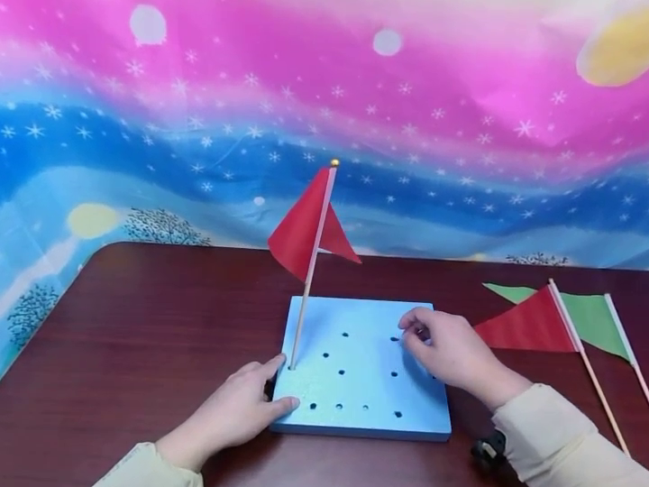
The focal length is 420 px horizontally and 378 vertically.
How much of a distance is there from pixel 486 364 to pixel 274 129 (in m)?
0.408

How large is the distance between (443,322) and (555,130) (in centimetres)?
26.4

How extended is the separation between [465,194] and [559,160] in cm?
11.8

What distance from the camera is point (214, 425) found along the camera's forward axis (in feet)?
1.266

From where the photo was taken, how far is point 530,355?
560 mm

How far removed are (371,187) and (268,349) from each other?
28.9 centimetres

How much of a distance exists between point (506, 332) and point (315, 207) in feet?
1.225

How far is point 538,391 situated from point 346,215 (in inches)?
15.09

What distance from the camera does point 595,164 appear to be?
499mm

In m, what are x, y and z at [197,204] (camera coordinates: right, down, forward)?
(-0.185, -0.062, 0.628)

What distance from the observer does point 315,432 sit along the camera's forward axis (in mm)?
469

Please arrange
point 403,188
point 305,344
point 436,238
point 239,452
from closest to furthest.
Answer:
point 239,452 < point 305,344 < point 403,188 < point 436,238

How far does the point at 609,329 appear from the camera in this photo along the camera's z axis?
0.584m

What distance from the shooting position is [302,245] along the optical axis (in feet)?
1.369

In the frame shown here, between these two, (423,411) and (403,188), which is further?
(403,188)

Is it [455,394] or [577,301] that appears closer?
[455,394]

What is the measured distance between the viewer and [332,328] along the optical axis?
55.6 cm

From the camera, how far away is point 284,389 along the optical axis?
0.485 m

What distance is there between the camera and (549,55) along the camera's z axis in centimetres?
41.0

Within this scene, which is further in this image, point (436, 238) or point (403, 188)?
point (436, 238)

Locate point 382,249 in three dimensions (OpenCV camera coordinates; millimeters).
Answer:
(96, 10, 700)

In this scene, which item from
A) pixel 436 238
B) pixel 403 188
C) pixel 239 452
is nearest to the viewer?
pixel 239 452

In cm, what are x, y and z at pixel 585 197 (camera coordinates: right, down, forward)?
(37.7, -7.4, 60.2)
